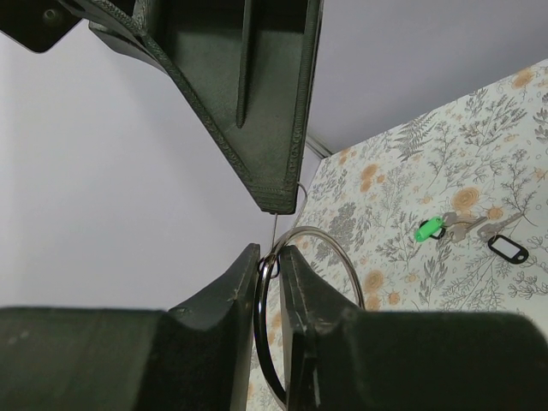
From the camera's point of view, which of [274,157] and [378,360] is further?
[274,157]

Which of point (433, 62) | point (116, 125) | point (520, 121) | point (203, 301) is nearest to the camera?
point (203, 301)

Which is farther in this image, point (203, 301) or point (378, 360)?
point (203, 301)

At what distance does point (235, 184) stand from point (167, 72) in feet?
2.37

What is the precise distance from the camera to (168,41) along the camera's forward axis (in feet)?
0.40

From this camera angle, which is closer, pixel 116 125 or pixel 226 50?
pixel 226 50

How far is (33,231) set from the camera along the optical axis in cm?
60.2

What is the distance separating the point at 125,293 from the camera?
2.193 ft

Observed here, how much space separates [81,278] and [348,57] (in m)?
0.70

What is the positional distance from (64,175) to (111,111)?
166 millimetres

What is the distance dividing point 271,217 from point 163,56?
767 millimetres

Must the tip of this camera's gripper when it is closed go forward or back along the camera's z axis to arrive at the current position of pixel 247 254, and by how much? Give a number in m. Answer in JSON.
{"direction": "back", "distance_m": 0.025}

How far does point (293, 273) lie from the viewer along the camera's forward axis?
0.342 feet

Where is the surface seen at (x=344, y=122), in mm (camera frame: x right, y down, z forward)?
(177, -227, 860)

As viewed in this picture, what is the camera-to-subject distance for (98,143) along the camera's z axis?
2.232ft

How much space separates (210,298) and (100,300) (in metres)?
0.67

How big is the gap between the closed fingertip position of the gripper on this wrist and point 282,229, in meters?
0.74

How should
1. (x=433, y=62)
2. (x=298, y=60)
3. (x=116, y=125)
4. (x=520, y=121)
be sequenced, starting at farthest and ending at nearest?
(x=116, y=125)
(x=433, y=62)
(x=520, y=121)
(x=298, y=60)

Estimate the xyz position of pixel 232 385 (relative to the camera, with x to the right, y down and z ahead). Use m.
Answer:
(-0.009, 0.035, 0.066)

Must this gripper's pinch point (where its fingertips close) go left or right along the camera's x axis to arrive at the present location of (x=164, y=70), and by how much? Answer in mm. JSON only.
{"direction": "left", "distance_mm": 36}

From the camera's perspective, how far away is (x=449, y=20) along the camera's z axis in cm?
56.4

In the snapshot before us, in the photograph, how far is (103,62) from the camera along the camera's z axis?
0.71 meters

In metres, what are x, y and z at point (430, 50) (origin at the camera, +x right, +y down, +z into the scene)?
(0.288, -0.299, 0.616)

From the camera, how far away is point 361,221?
639 millimetres

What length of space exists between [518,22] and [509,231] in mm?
364

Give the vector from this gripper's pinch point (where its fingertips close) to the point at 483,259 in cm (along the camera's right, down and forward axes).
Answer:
(25.6, 4.1, 25.2)

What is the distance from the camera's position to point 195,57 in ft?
0.40
